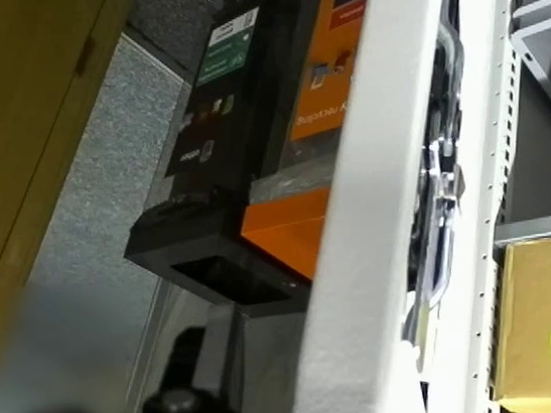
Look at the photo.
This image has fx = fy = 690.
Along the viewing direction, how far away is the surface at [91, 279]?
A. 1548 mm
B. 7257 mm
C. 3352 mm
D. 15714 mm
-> A
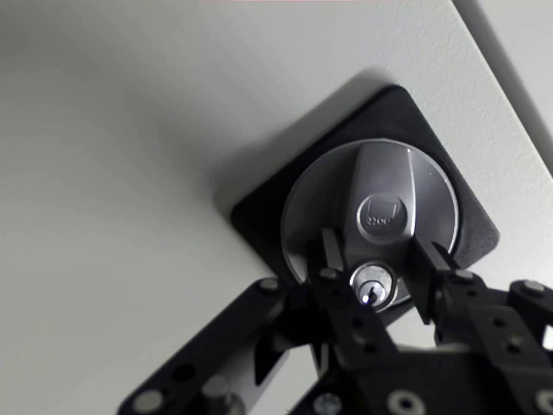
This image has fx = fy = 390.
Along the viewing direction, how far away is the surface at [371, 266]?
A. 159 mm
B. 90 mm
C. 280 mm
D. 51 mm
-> A
